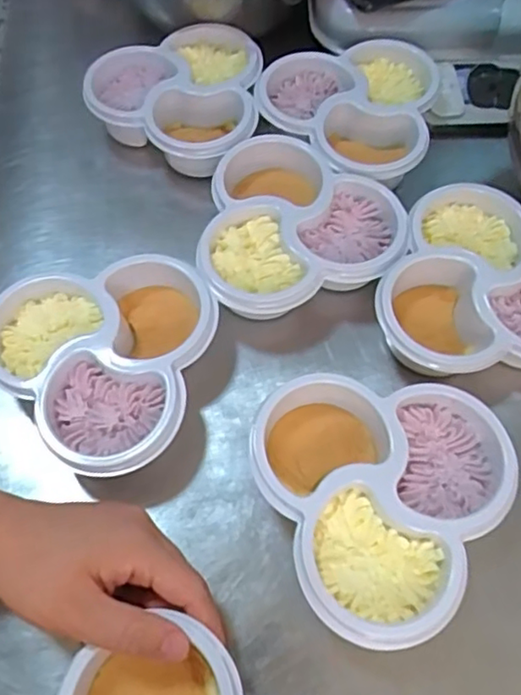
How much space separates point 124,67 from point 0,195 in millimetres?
144

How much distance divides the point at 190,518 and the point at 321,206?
220 millimetres

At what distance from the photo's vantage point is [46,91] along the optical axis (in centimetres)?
52.9

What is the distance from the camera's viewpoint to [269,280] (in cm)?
41.3

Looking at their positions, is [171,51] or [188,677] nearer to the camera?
[188,677]

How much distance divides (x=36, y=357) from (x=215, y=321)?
0.115m

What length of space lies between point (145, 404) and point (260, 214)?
15.1 cm

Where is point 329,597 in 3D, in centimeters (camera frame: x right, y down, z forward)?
(3.5, 12.6, 32.4)

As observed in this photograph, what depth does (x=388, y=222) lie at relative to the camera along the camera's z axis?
17.00 inches

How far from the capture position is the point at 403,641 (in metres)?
0.314

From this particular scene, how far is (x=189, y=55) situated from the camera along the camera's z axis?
1.656 ft

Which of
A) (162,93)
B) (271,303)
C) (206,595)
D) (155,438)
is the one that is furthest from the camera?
(162,93)

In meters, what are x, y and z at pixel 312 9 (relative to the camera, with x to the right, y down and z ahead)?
(0.047, -0.307, 0.548)

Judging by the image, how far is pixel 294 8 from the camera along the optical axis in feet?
1.790

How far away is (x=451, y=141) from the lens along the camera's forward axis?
0.499 meters

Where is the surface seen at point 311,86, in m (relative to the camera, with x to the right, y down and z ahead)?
(0.041, -0.209, 0.488)

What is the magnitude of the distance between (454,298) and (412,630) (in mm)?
210

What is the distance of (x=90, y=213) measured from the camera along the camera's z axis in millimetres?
466

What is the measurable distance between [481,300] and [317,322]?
0.364ft

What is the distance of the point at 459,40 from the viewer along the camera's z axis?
1.686ft

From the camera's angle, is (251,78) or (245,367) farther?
(251,78)

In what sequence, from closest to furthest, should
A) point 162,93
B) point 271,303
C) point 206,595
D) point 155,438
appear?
point 206,595
point 155,438
point 271,303
point 162,93

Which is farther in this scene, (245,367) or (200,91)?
(200,91)
